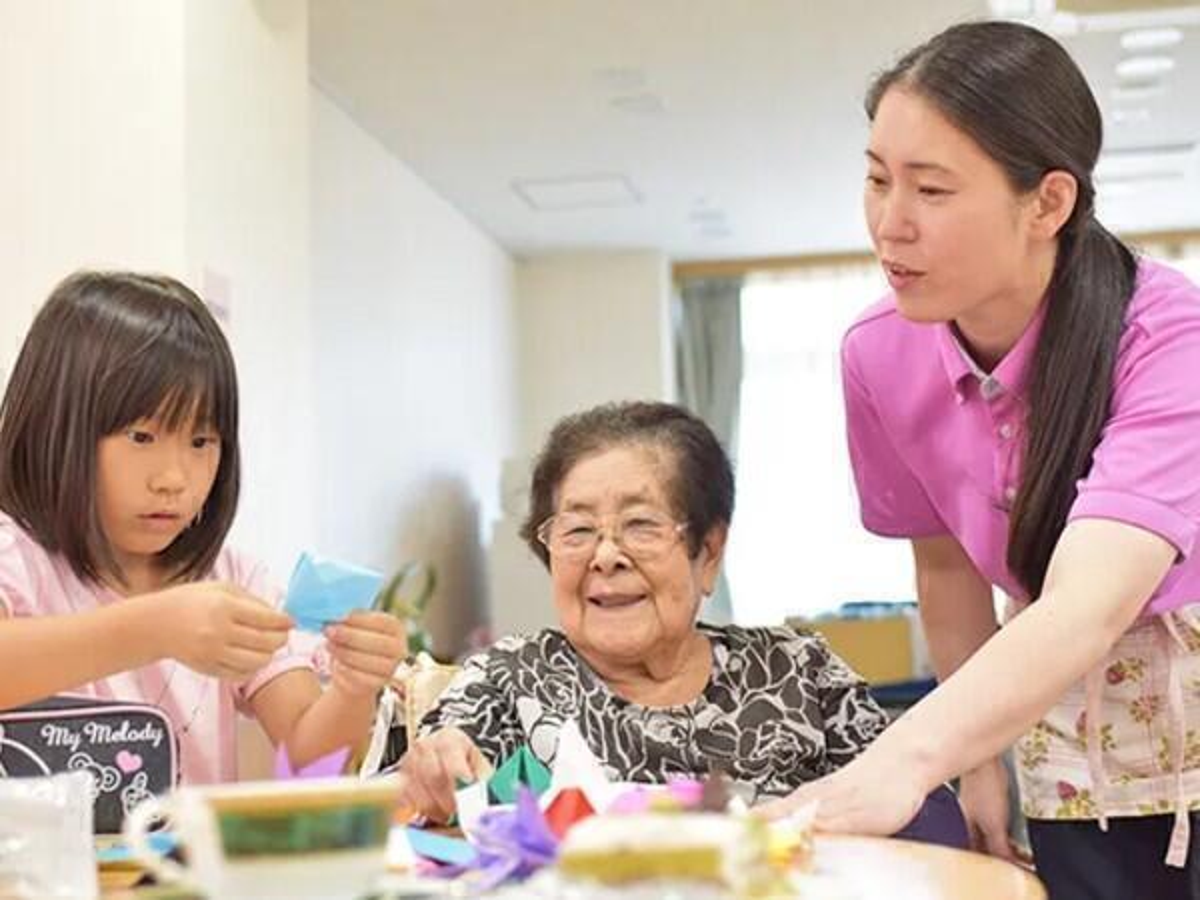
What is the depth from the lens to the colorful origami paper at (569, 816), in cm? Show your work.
Edge pixels: (547, 824), (586, 795)
True size across the line of sight ~ 2.9 cm
Size in the image = sqrt((586 - 547)**2 + (824 - 795)**2) = 49 px
Focal length ~ 1510 px
Distance = focal length * true size / size in the image = 1510 * 2.9 / 49 = 89.4 cm
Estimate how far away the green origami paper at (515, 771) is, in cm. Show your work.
Edge pixels: (492, 804), (541, 760)
True size across the line of sight ~ 5.2 cm
Size in the image = sqrt((541 - 492)**2 + (804 - 760)**2) = 66 px
Distance = focal length * true size / size in the image = 1510 * 5.2 / 66 = 119.0 cm
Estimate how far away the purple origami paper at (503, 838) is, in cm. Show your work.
Edge pixels: (461, 877), (550, 826)
True size across the line of sight ~ 5.7 cm
Size in the image = sqrt((550 - 461)**2 + (877 - 826)**2) = 103 px
Distance = focal length * true size / size in the image = 1510 * 5.7 / 103 = 83.6 cm
